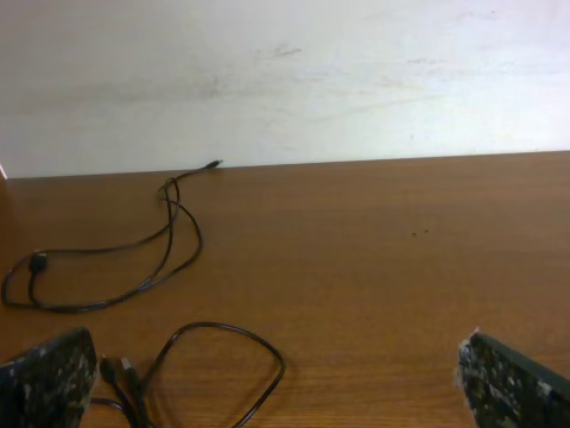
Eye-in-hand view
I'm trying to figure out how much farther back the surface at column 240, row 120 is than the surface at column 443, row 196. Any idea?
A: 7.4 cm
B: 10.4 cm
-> B: 10.4 cm
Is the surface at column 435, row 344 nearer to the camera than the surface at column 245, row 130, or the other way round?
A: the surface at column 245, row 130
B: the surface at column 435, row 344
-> B: the surface at column 435, row 344
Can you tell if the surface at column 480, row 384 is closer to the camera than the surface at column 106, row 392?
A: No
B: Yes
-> B: Yes
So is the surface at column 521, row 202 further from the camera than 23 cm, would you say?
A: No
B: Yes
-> B: Yes
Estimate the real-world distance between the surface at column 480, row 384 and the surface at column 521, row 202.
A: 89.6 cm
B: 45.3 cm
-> B: 45.3 cm
